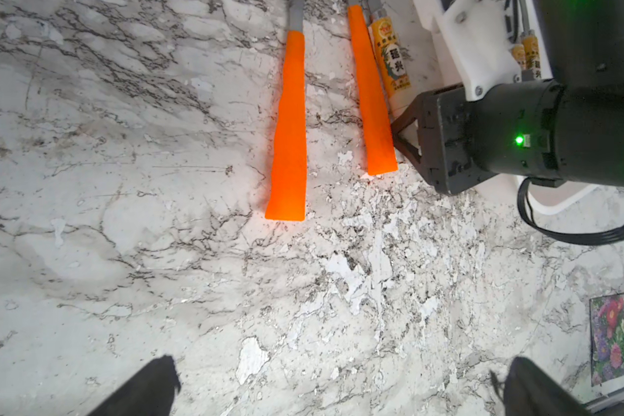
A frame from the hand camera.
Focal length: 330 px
Measured left/right from the fingertips, the orange handle seen at (287, 197) sits 34 mm left.
The gripper's remaining advance to be level with the orange handle seen at (287, 197) is 158 mm.
